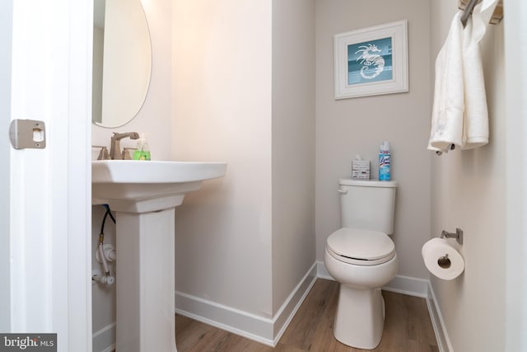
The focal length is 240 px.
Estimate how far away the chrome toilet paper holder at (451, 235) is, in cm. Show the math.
Edge pixels: (441, 231), (463, 238)
Physical size ~ 8.4 cm
Apparent size = sqrt((463 - 441)**2 + (238 - 231)**2) = 23 px
Distance from the camera = focal length * physical size / apparent size = 240 * 8.4 / 23 = 87.7 cm
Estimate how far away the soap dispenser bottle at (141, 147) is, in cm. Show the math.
Edge pixels: (143, 133), (143, 160)
Physical size ~ 12.4 cm
Apparent size = 160 - 133 = 27 px
Distance from the camera = focal length * physical size / apparent size = 240 * 12.4 / 27 = 110.2 cm
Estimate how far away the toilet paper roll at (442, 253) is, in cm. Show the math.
Edge pixels: (422, 259), (464, 259)
Physical size ~ 14.8 cm
Apparent size = 464 - 422 = 42 px
Distance from the camera = focal length * physical size / apparent size = 240 * 14.8 / 42 = 84.6 cm
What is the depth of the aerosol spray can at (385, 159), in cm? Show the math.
Edge pixels: (385, 141), (384, 181)
Physical size ~ 26.7 cm
Apparent size = sqrt((385 - 384)**2 + (181 - 141)**2) = 40 px
Distance from the camera = focal length * physical size / apparent size = 240 * 26.7 / 40 = 160.2 cm
